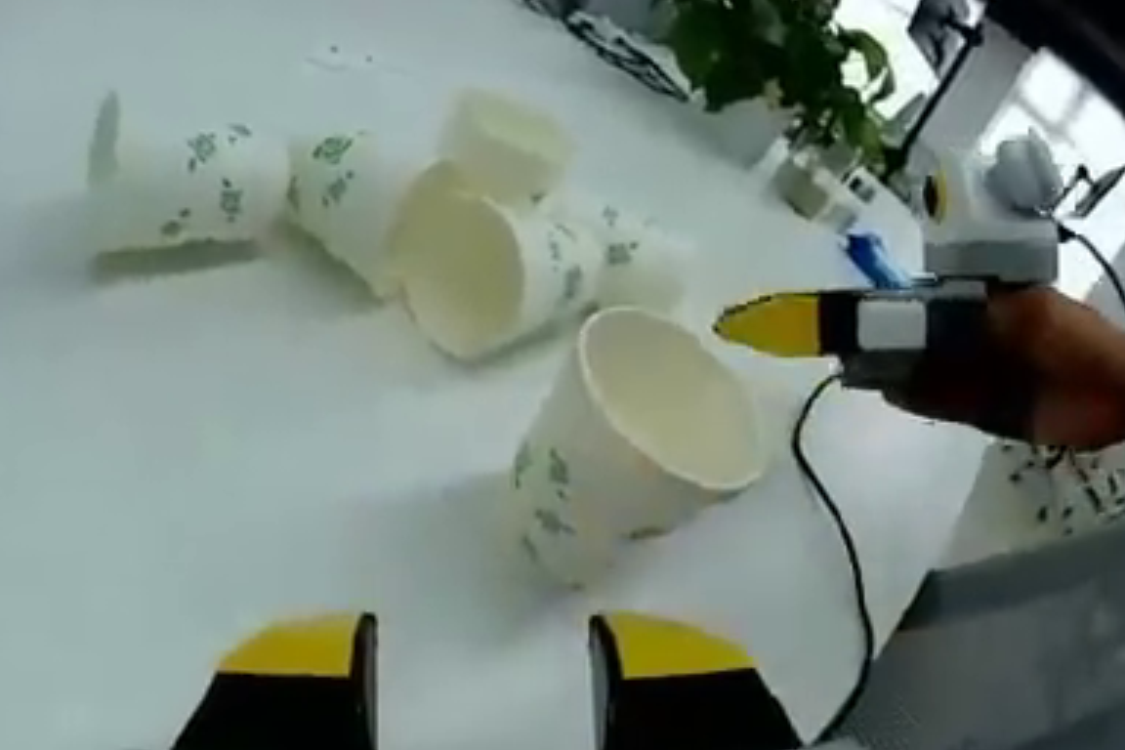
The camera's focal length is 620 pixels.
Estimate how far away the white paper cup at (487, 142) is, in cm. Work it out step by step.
Actual size ≈ 6.4 cm
Edges: (445, 124), (561, 174)
Apparent size = √((561 − 445)² + (174 − 124)²) = 126 px
Distance = focal length × actual size ÷ apparent size = 620 × 6.4 ÷ 126 = 31.5 cm
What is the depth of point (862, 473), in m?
0.38
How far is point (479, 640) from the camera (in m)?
0.20
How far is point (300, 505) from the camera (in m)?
0.21
